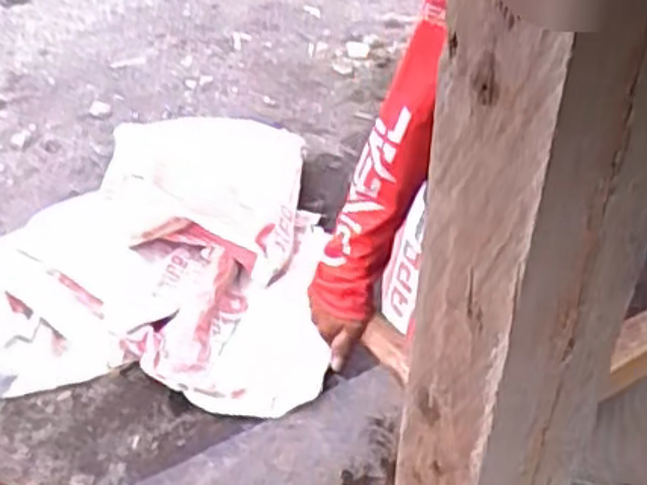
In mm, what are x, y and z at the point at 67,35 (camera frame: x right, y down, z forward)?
(-770, -623, 2719)

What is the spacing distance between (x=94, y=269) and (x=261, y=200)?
0.365 meters

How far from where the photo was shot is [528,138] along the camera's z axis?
263mm

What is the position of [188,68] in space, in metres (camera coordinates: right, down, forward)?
(-0.379, -0.488, 2.526)

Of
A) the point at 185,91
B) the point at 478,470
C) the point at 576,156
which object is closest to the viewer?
the point at 576,156

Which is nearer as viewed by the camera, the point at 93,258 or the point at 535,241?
the point at 535,241

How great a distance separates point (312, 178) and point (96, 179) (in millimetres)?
537

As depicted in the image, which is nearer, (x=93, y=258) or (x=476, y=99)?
(x=476, y=99)

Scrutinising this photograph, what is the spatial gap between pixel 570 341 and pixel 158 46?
2444mm

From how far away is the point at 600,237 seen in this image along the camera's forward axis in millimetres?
316

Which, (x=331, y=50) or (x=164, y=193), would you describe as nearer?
(x=164, y=193)

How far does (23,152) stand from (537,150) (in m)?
2.158

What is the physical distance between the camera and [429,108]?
0.912m

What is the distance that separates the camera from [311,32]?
8.851ft

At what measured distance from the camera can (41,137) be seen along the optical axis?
2.294 m

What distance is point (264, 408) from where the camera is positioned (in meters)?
1.635

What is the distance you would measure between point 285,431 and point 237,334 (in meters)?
0.263

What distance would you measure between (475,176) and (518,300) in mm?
45

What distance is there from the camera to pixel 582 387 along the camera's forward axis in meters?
0.382

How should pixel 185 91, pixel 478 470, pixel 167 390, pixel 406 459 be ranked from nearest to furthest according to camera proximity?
1. pixel 478 470
2. pixel 406 459
3. pixel 167 390
4. pixel 185 91

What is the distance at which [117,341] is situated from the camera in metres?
1.686

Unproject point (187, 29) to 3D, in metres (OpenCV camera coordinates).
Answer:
(-0.406, -0.635, 2.680)

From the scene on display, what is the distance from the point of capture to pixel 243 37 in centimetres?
268.6
